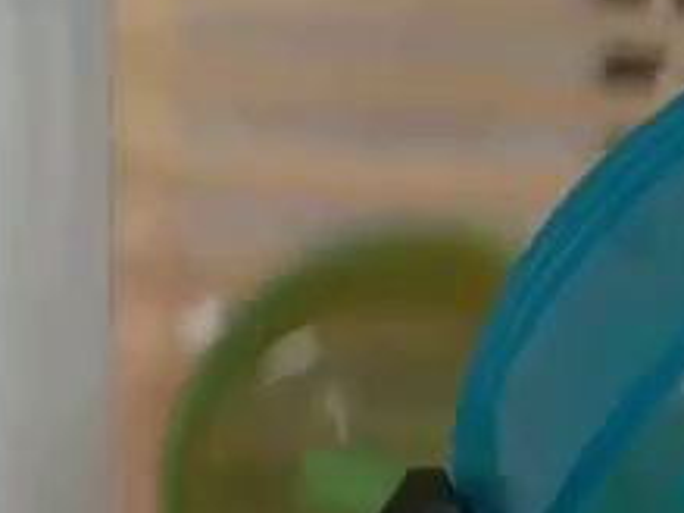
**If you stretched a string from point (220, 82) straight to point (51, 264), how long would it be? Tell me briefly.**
From point (220, 82) to point (51, 264) it is 119 mm.

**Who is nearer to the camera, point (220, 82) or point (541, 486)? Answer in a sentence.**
When point (220, 82) and point (541, 486) are compared by distance to the camera, the closer is point (541, 486).

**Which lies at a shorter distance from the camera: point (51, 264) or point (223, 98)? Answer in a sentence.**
Checking point (51, 264) against point (223, 98), the one with less depth is point (223, 98).

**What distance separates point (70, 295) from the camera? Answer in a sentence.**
From the look of it, point (70, 295) is 432 mm from the camera.

